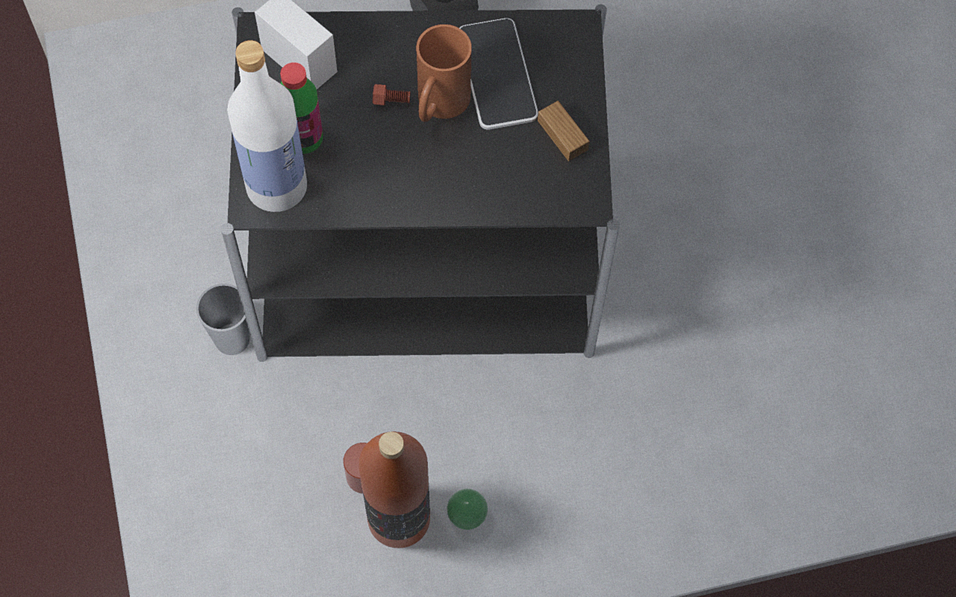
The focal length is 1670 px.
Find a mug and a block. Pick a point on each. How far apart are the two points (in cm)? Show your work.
Mug: pixel (444, 83), depth ~ 204.4 cm
Block: pixel (563, 130), depth ~ 208.7 cm
Difference in the image plane ~ 15.8 cm
Depth difference = 208.7 - 204.4 = 4.3 cm
Total distance = sqrt(difference in the image plane**2 + depth difference**2) = sqrt(15.8**2 + 4.3**2) = 16.4 cm
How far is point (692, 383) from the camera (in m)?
2.419
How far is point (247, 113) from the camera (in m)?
1.873
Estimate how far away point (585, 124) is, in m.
2.118
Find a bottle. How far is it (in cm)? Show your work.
Location: (396, 489)
Edge pixels: (363, 491), (428, 487)
Span in pixels = sqrt((428 - 363)**2 + (491 - 487)**2) = 65 px
True span ~ 8.5 cm
Distance from the camera = focal length * true span / span in pixels = 1670 * 8.5 / 65 = 218.4 cm
